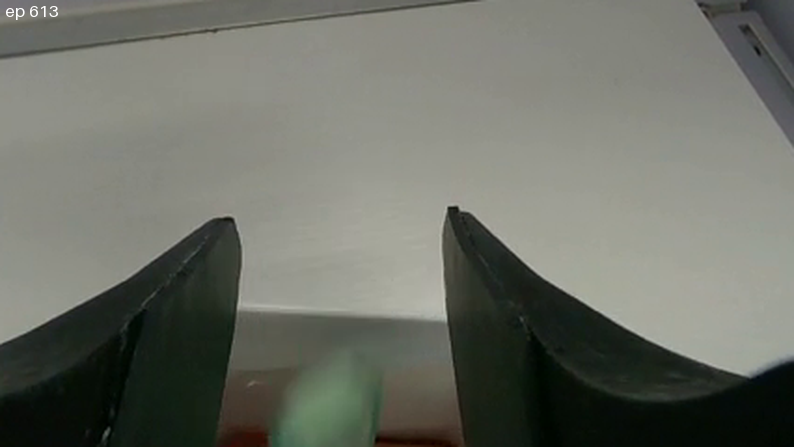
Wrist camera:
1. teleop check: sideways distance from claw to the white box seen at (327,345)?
left: 4 millimetres
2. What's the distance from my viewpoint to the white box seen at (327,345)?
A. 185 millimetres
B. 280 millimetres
A.
